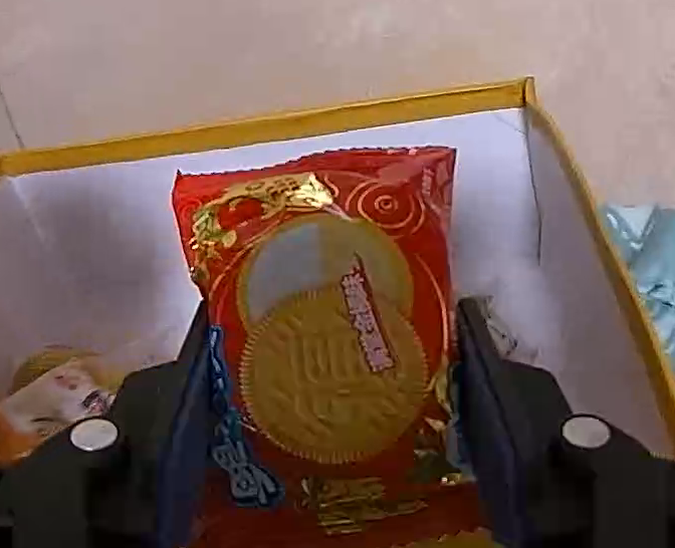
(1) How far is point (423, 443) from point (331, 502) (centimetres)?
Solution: 2 cm
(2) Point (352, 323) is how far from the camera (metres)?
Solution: 0.10 m
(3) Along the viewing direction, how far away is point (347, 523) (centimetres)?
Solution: 11 cm
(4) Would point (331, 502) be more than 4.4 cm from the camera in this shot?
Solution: yes
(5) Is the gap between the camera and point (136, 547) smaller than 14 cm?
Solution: yes
